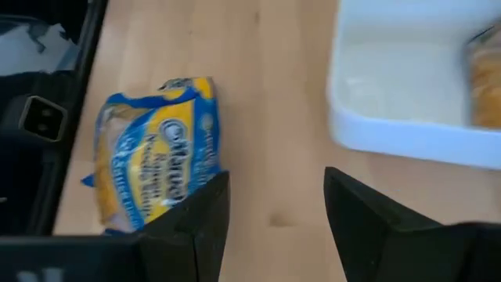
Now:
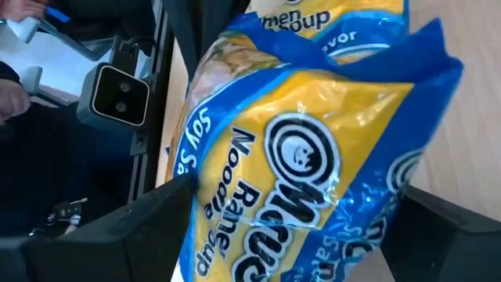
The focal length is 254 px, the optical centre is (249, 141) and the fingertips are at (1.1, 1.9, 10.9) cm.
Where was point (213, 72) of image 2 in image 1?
[117, 122]
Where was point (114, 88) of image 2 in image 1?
[38, 113]
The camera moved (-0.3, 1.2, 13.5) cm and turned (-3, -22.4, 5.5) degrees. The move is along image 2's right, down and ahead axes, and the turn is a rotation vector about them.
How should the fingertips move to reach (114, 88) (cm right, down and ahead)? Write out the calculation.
In image 1: (38, 113)
Lens distortion: small
With the camera's turn undone = (38, 113) rotated by (3, 22.4, -5.5) degrees = (167, 118)
Shift in x = 167 − 114 = 53 px
Pixels from centre = 167 − 249 = -82 px
Depth = (focal length × move right − pixels from centre × move ahead) / shift = (254 × (-0.3) − (-82) × 13.5) / 53 = (-76.2 − (-1107)) / 53 = 1030.8 / 53 = 19.4 cm
Right of the camera = (x − centre x) × depth / focal length = (114 − 249) × 19.4 / 254 = -10.3 cm
Down from the camera = (y − centre y) × depth / focal length = (88 − 141) × 19.4 / 254 = -4.0 cm
Offset = (right, down, depth) − fingertips = (-10.3, -4.0, 19.4) − (1.1, 1.9, 10.9) = (-11.4, -5.9, 8.5) cm
Would closing now pinch that exact spot? no
